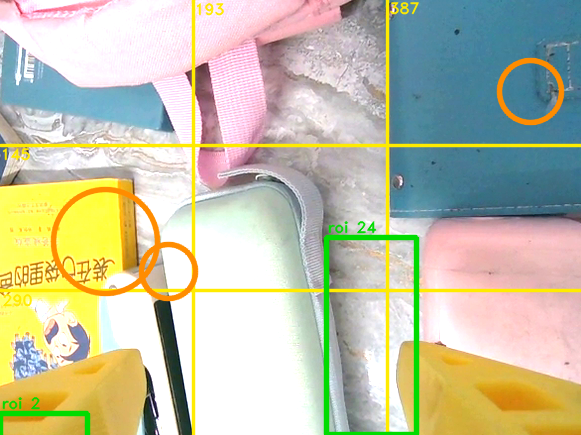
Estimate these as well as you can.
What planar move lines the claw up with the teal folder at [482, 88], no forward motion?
Right: 8.3 centimeters, up: 5.3 centimeters
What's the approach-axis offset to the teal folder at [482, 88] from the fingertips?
8.6 centimeters
